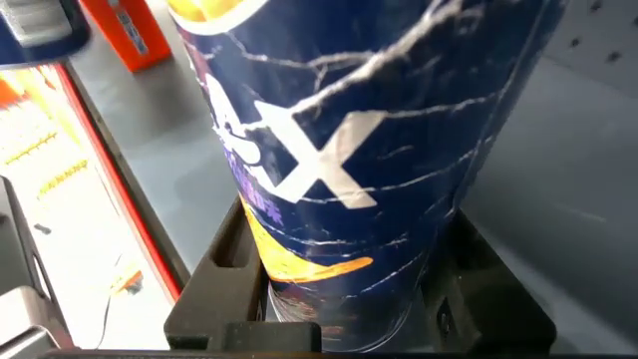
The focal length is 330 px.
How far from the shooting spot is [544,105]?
0.722 feet

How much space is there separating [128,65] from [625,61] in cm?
37.1

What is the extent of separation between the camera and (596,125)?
0.205 m

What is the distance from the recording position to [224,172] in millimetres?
215

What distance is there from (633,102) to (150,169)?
0.325 meters

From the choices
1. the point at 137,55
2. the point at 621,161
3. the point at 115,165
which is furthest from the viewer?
the point at 137,55

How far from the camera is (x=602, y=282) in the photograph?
0.153 metres

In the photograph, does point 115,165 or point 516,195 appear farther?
point 115,165

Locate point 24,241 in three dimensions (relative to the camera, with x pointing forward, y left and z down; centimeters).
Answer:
(37.8, 34.2, 7.3)

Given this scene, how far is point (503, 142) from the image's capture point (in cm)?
20.8

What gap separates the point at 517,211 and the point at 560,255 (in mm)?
29

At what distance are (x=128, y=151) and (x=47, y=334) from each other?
23.7cm

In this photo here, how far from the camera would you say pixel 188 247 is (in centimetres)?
18.6

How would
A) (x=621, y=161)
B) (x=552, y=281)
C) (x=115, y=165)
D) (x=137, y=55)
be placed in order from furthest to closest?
(x=137, y=55), (x=115, y=165), (x=621, y=161), (x=552, y=281)

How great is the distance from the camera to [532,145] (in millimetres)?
203

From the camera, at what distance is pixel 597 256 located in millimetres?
160

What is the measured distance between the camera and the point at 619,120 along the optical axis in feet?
0.671

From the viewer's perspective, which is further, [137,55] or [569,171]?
[137,55]

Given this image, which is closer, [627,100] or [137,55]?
[627,100]

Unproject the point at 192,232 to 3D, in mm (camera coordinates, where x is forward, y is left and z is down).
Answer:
(192, 73, 32)

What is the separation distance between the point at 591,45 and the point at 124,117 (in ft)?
1.133

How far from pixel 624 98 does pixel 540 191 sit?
10.2 cm

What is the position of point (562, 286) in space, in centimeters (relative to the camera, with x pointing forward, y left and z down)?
(15.4, -11.7, 5.1)
